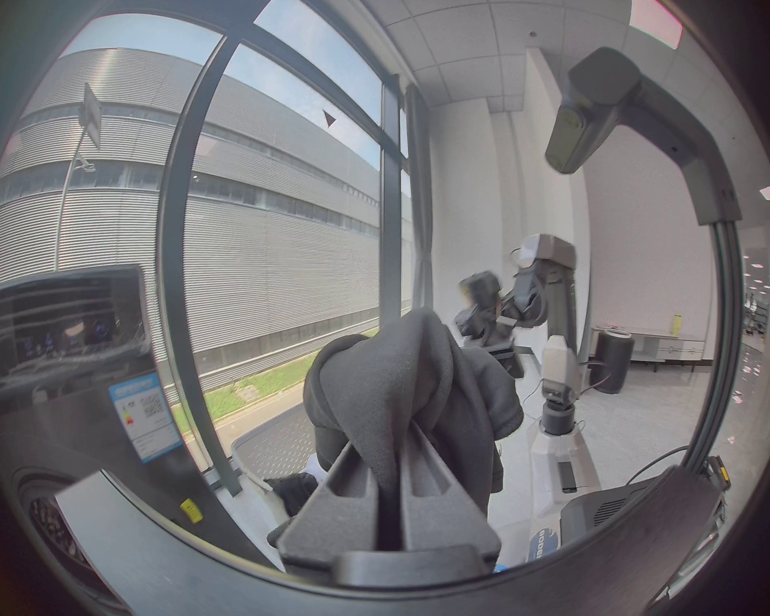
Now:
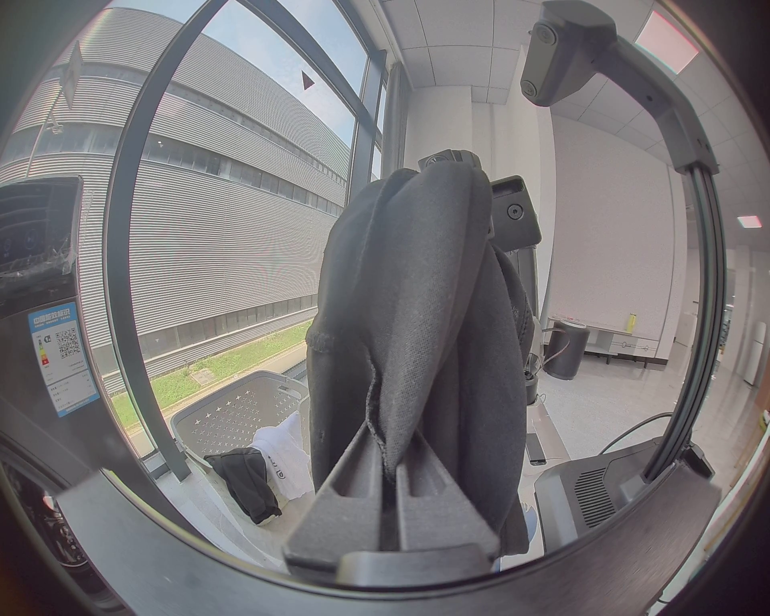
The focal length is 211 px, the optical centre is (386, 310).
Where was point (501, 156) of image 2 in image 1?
[526, 163]
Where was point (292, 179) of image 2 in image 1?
[325, 204]
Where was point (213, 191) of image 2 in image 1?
[251, 220]
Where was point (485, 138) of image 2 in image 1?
[511, 143]
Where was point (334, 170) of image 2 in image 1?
[365, 192]
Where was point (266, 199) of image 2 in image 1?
[303, 225]
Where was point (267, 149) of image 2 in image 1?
[299, 177]
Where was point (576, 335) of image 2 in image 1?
[621, 345]
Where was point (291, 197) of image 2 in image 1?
[326, 221]
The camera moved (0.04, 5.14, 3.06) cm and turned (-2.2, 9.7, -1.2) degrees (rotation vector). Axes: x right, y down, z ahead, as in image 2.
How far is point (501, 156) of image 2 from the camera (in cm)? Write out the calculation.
Same point in image 1: (526, 163)
Lens distortion: too large to triangulate
Estimated depth ≈ 174.3 cm
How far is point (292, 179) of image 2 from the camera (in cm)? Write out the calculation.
Same point in image 1: (325, 204)
Lens distortion: too large to triangulate
Estimated depth ≈ 91.2 cm
